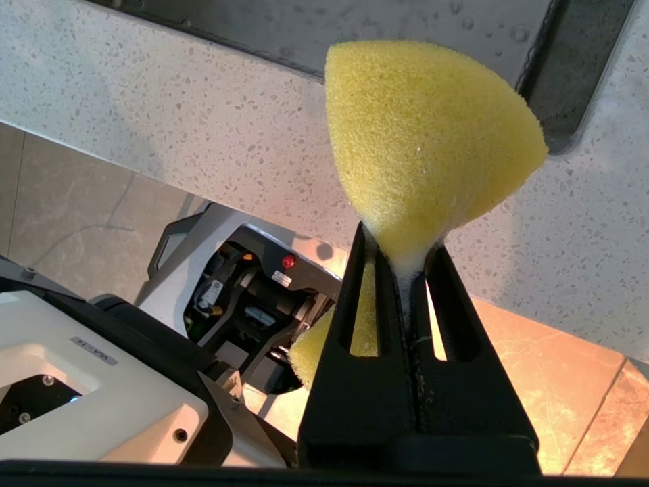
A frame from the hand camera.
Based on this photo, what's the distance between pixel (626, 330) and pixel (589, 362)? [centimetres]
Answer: 106.0 centimetres
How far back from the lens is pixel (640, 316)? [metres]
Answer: 0.265 metres
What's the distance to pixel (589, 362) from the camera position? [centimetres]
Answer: 114.3 centimetres
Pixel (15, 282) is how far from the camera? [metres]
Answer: 0.406 metres
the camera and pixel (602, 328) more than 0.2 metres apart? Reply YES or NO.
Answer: YES
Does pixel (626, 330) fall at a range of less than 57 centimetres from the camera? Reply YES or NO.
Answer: YES
